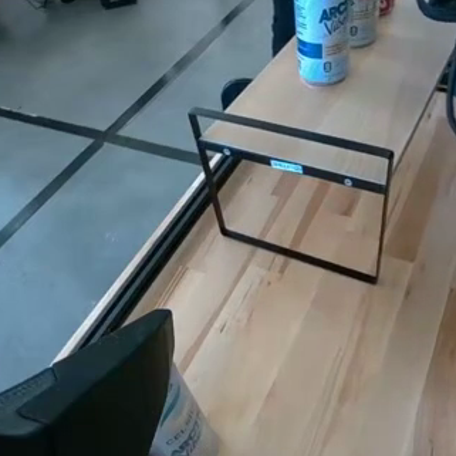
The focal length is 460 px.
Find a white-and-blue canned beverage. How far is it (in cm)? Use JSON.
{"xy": [328, 23], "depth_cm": 46.2}
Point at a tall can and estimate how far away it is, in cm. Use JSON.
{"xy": [364, 23], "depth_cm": 52.7}
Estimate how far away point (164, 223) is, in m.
0.585
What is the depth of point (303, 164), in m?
0.421
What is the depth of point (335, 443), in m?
0.406
